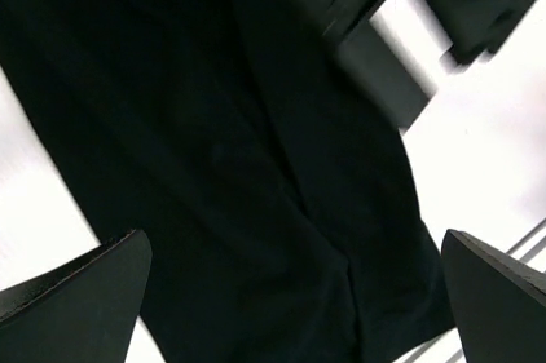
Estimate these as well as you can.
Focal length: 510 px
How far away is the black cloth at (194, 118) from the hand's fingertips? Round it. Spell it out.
Twenty-two centimetres
